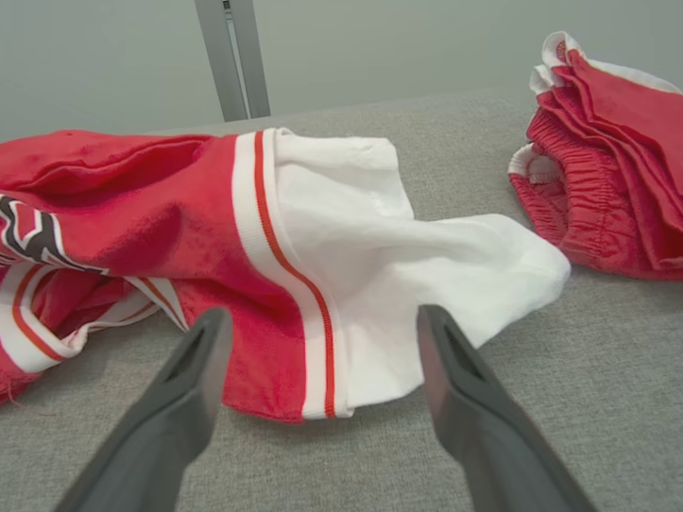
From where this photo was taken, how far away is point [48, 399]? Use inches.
8 in
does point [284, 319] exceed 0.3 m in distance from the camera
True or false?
false
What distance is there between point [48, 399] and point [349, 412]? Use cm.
14 cm
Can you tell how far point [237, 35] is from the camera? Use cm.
66 cm
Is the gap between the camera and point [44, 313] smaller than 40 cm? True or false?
true
